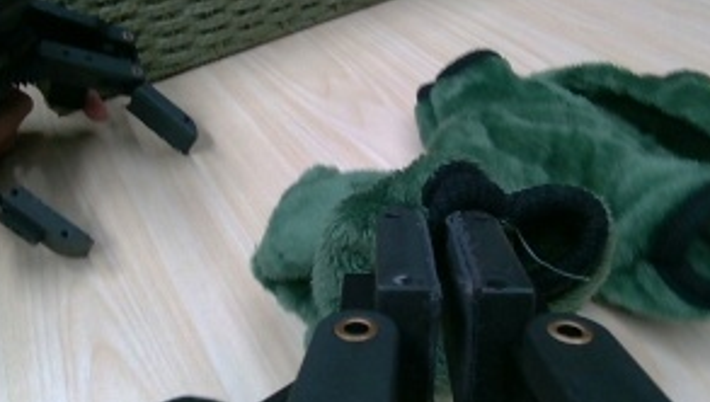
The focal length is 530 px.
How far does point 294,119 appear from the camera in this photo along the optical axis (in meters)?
0.323

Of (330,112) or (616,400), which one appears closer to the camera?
(616,400)

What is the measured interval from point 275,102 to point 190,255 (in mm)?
124

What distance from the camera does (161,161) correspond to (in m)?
0.309

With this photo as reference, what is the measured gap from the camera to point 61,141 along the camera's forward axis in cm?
33.3

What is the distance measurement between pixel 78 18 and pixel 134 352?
17.6 centimetres

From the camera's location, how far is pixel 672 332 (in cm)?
19.9

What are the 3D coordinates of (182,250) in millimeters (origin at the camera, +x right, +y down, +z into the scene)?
(-82, 24, 257)

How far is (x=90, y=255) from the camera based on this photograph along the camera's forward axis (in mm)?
262

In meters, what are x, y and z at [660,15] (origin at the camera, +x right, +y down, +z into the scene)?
(0.221, -0.134, 0.369)

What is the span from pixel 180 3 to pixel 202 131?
90 mm

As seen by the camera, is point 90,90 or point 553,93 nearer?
point 553,93

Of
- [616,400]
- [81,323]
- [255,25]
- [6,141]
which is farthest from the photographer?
[255,25]

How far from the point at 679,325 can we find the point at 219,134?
0.257 metres

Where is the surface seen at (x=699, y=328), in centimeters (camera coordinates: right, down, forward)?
(13.5, 5.0, 19.9)

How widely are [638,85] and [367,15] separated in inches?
8.82

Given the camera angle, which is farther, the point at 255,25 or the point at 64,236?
the point at 255,25

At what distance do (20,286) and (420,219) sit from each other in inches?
9.00

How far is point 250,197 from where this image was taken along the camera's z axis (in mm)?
278

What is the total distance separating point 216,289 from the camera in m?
0.238

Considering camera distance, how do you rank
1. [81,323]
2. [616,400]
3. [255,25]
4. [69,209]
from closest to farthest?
1. [616,400]
2. [81,323]
3. [69,209]
4. [255,25]

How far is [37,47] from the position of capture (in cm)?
26.6

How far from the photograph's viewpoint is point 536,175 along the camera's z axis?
213mm
